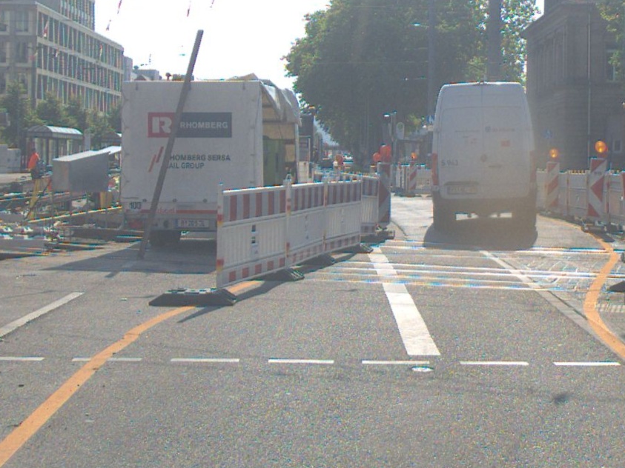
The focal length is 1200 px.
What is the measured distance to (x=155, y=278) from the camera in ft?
47.1

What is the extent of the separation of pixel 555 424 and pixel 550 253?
11522 mm

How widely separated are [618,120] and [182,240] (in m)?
51.2

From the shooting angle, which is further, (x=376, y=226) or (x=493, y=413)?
(x=376, y=226)

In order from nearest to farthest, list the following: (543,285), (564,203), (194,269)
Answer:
(543,285) < (194,269) < (564,203)

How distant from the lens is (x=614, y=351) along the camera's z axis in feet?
29.5

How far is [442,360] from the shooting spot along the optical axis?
8738 millimetres

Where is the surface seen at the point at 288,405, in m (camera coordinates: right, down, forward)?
(-0.14, 0.98, 7.31)

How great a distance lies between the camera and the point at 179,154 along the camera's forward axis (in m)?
17.3

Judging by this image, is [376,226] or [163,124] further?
[376,226]

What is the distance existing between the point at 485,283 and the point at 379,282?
1.21m

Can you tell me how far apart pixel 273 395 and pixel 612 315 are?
4546 mm

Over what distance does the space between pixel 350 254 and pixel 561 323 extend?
7.20m

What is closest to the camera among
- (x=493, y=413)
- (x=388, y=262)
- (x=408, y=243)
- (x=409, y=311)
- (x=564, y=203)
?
(x=493, y=413)

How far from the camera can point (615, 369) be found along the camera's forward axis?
27.4ft

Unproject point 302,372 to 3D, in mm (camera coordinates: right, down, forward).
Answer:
(-67, 914, 8386)

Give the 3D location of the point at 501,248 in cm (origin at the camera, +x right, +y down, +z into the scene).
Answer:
(302, 22, 1909)

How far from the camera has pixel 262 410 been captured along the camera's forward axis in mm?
7254

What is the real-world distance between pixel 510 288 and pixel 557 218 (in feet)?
40.8

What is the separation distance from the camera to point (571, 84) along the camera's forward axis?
67041 millimetres

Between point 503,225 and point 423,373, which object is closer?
point 423,373

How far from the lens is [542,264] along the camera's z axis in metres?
15.8

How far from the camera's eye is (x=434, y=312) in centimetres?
1128
